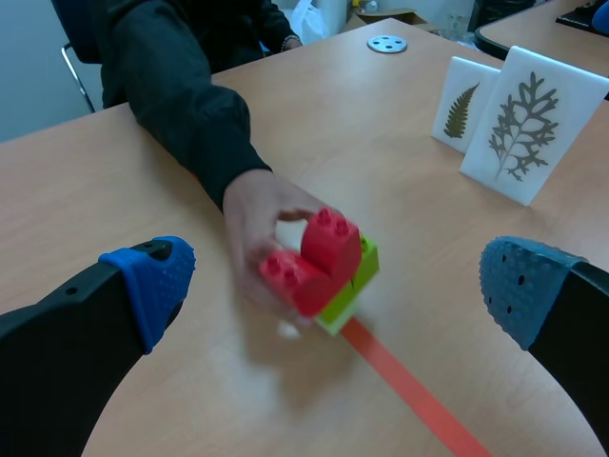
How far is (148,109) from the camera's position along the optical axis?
40.2 centimetres

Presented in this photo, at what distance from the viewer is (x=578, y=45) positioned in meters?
0.696

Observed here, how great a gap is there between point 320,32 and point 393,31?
1227 mm

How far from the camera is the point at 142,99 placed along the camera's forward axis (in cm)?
41.6

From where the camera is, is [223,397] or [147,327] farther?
[223,397]

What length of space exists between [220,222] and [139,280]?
0.311 metres

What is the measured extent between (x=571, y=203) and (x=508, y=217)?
0.081m

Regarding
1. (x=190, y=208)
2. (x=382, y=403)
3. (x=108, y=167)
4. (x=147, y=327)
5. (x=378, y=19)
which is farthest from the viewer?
(x=378, y=19)

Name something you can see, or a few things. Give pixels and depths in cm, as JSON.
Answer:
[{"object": "red brick", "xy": [318, 260], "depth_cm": 23.6}, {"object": "fern", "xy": [461, 110], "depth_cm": 45.3}, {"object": "branched leaf", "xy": [525, 127], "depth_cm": 37.3}]

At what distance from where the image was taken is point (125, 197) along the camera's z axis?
0.418 metres

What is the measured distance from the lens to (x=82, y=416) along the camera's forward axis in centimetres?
7.4

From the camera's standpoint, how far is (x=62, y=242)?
0.378 metres

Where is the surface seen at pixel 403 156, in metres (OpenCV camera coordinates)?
(0.119, -0.098, 0.463)

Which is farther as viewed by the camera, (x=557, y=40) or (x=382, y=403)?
(x=557, y=40)

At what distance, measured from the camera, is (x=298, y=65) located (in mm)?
610

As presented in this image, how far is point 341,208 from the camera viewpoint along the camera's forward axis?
0.406m

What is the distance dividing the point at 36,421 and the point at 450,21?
91.71 inches

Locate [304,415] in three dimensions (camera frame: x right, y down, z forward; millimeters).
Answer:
(-3, 132, 273)
